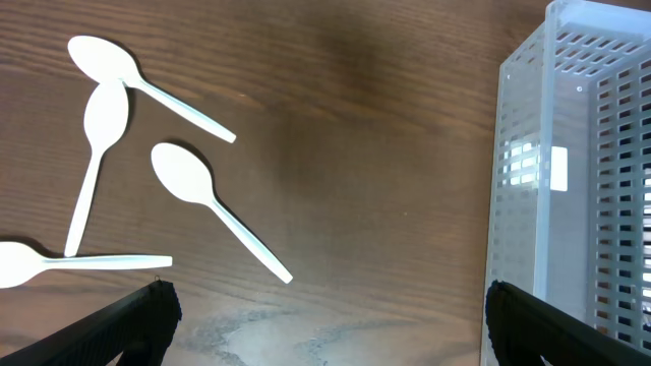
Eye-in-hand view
Which side of the image has the white spoon at (179, 168) in it, left or right? Left.
Cropping away the half of the image with the white spoon at (179, 168), which half would be kept, left or right? Right.
If this photo were cut into a left photo and a right photo, which one, right or left, would the white plastic utensil at (23, 263) mostly be missing from? Right.
If a horizontal line sweeps down the photo from its top edge, which would it touch first, the white plastic utensil at (23, 263) or the white spoon at (179, 168)? The white spoon.
